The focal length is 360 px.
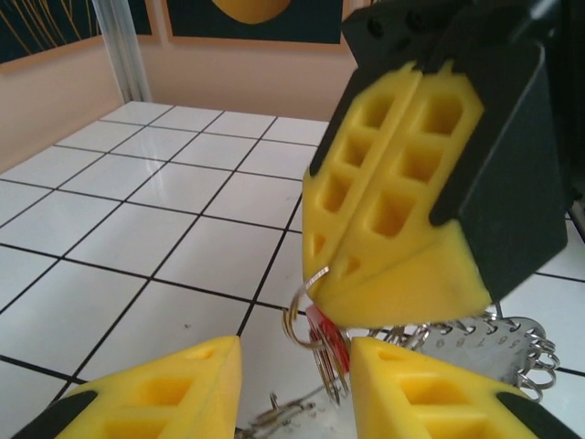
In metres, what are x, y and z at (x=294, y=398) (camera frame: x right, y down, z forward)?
(0.003, 0.120, 0.243)

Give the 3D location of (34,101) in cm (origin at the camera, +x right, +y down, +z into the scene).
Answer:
(-39.1, -18.3, 54.5)

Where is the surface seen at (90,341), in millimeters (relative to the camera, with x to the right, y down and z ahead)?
(-156, 93, 278)

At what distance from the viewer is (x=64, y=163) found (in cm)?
50.1

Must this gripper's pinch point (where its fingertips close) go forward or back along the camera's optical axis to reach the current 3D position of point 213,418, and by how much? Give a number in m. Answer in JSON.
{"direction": "back", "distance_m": 0.027}

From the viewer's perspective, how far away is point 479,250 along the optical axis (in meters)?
0.076

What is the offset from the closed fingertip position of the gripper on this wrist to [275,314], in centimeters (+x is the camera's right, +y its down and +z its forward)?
(-1.4, 4.2, 20.4)

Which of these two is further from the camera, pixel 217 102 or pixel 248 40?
pixel 217 102

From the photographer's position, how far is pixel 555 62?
8.1 centimetres

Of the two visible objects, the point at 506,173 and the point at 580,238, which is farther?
the point at 580,238

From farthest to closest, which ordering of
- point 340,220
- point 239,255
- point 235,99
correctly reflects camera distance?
point 235,99 > point 239,255 > point 340,220

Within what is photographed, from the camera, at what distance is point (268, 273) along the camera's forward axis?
0.335 metres

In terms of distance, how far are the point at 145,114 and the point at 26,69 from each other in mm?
177

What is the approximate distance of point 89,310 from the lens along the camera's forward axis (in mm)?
302

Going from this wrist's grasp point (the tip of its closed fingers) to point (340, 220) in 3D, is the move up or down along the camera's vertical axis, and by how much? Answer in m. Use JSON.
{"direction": "up", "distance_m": 0.034}

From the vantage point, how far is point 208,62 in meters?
0.666

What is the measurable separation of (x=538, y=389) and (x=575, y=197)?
0.190m

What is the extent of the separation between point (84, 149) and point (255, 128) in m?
0.259

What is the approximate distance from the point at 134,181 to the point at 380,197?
17.29 inches

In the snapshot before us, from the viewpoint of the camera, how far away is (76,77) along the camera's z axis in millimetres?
610

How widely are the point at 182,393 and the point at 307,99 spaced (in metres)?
0.634

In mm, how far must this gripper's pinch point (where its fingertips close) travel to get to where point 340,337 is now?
14

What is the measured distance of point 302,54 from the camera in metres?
0.613

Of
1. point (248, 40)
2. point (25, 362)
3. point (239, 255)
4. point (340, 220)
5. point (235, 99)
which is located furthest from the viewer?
point (235, 99)

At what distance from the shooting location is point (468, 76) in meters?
0.076

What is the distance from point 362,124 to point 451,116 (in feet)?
0.082

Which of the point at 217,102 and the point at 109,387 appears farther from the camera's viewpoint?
the point at 217,102
